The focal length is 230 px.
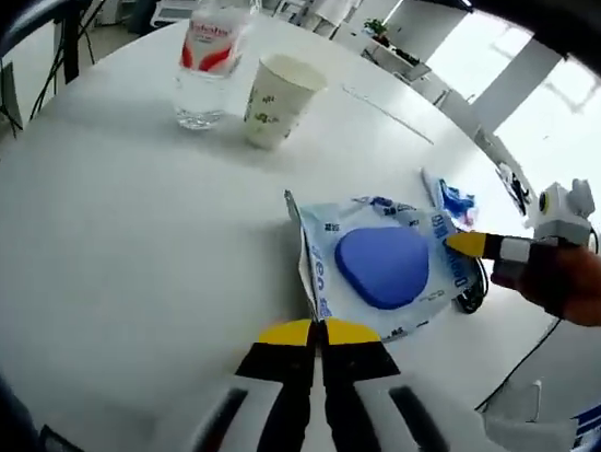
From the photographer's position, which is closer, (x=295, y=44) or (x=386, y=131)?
(x=386, y=131)

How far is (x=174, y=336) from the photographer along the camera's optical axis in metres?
0.112

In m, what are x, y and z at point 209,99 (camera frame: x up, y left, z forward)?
(0.109, 0.082, 0.168)

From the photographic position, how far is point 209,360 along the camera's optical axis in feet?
0.373

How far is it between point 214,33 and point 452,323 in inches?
14.32

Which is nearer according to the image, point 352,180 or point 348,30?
point 352,180

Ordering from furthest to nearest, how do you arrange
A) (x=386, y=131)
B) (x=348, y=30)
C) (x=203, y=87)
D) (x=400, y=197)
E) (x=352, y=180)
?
1. (x=348, y=30)
2. (x=386, y=131)
3. (x=400, y=197)
4. (x=352, y=180)
5. (x=203, y=87)

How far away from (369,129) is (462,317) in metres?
0.322

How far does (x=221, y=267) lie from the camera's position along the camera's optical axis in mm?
148

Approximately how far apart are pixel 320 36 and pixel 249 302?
1.013 metres

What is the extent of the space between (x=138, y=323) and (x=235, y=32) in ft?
0.675

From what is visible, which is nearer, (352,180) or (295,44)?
(352,180)

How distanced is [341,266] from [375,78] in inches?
28.43

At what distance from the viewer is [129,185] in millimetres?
143

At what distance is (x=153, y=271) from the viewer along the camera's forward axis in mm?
125

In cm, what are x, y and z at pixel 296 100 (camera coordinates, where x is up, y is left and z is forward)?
(10.2, 0.5, 16.9)

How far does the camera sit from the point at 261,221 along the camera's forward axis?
17.9 cm

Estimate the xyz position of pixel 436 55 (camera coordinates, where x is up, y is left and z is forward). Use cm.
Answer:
(322.0, -249.7, 288.2)

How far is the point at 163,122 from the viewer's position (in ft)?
0.607

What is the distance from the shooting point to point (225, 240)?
0.521ft

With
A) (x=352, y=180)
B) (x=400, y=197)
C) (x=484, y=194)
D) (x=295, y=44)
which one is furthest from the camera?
(x=484, y=194)

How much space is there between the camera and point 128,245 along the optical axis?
12.4 centimetres

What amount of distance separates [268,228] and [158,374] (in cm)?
13.3
